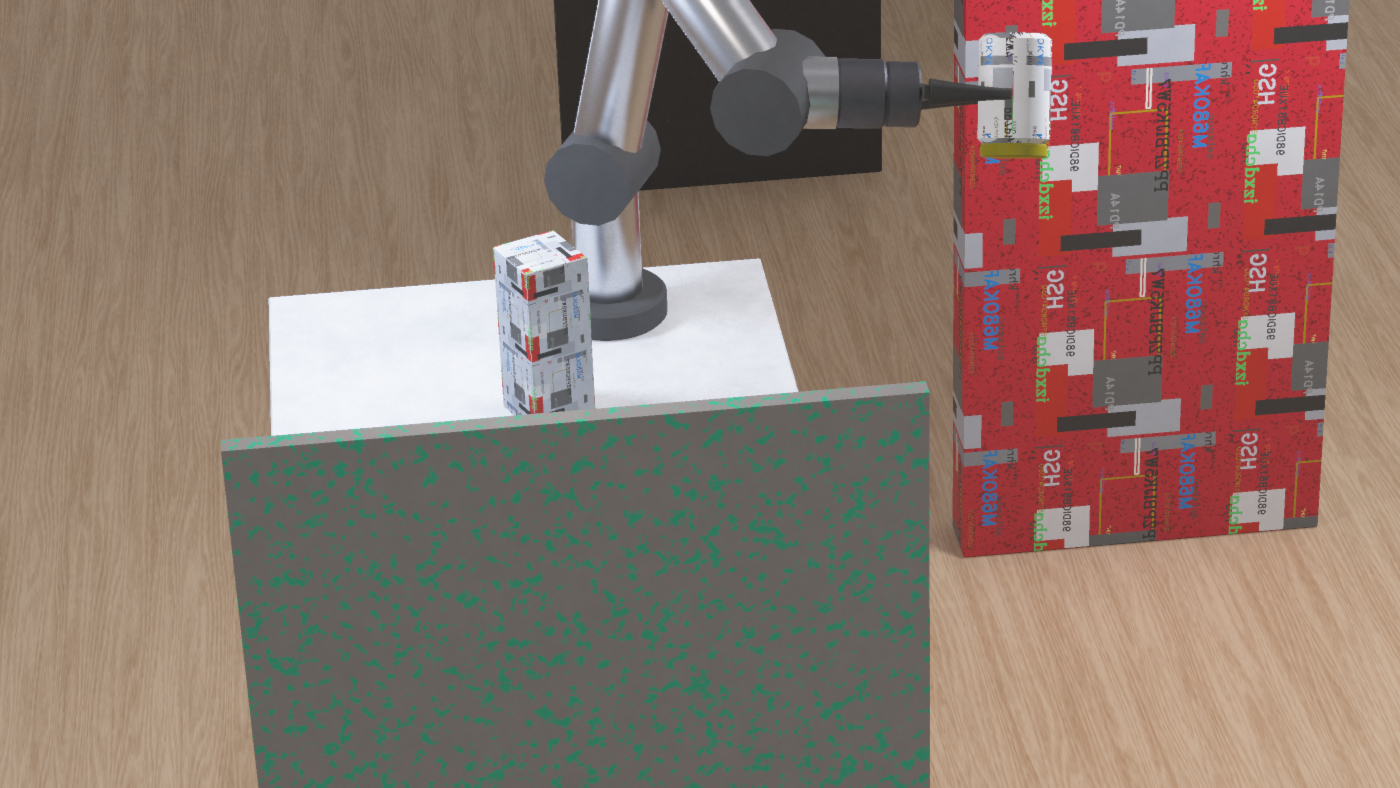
Report the depth value at the box seen at 544,325. about 3.85 m
How far off is the jar seen at 1027,102 from whoever took this picture? about 3.82 m
Which is nearer to us in this shot, point 828,305 or point 567,743? point 567,743
Along the viewing direction, how far away is point 577,234? about 4.07 m
In terms of depth, which comes first from the camera: point 19,319 or point 528,343? point 528,343
